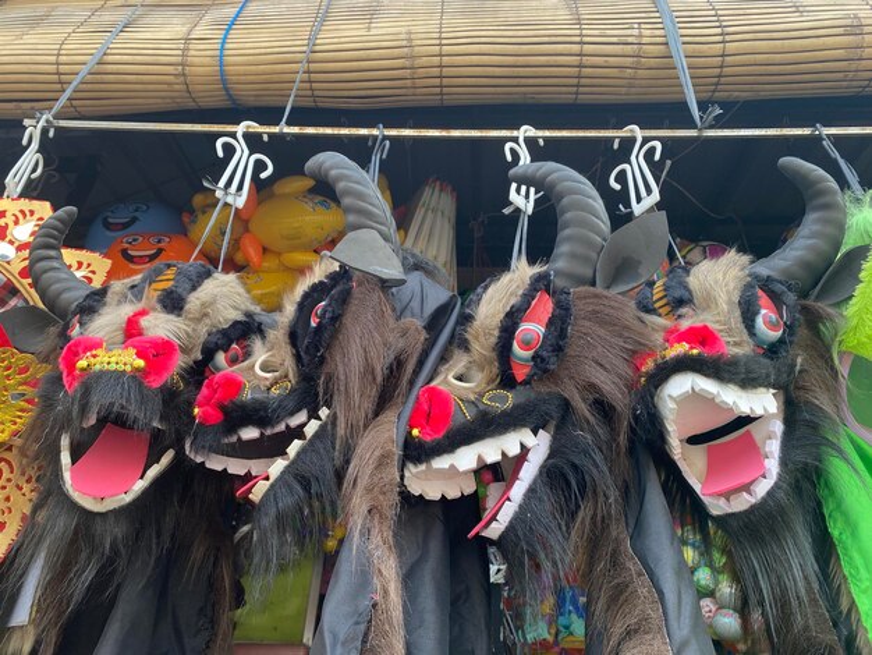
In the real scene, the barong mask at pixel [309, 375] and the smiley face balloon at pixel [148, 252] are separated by 62 cm, point to point.
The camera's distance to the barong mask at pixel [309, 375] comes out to 141 cm.
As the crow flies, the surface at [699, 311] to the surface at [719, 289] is 4 cm.
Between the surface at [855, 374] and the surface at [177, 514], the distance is 93 cm.
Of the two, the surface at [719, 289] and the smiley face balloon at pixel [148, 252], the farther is the smiley face balloon at pixel [148, 252].
